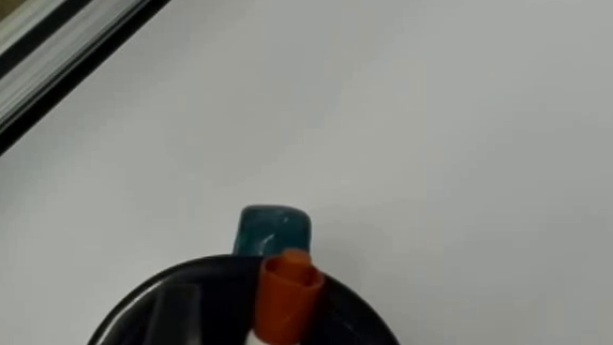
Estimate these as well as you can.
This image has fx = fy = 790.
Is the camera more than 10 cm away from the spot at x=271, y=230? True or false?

True.

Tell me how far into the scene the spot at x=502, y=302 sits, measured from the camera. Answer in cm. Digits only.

35.3

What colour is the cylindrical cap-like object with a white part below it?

The cap-like object is orange.

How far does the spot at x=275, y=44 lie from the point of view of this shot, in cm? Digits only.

39.1

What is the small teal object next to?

The teal object is next to the round black object.

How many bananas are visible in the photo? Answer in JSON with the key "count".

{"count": 0}

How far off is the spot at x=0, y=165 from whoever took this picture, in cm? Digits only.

34.0

